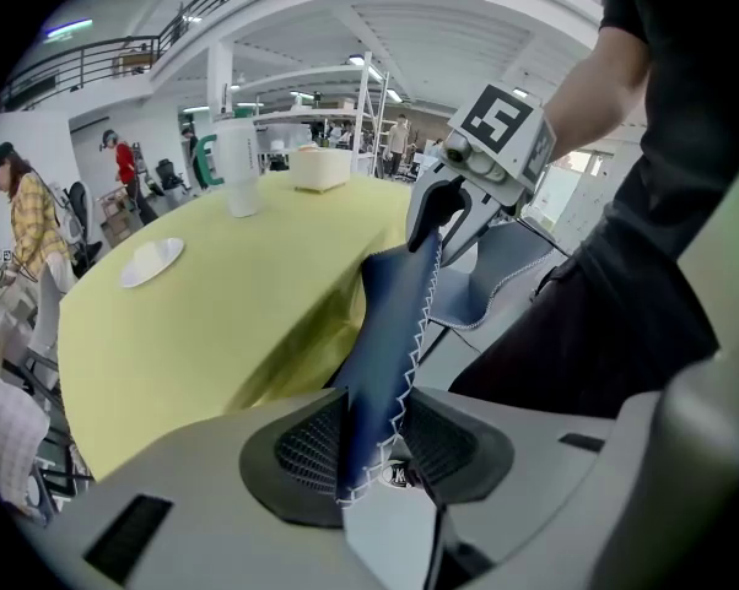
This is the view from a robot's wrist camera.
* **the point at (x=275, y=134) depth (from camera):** 62.1 inches
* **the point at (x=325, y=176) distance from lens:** 20.0 inches
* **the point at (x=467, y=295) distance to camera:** 30.1 inches
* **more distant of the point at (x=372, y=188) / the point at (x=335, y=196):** the point at (x=372, y=188)
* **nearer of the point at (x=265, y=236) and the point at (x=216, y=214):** the point at (x=265, y=236)
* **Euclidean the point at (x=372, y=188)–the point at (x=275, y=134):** 78.3 inches
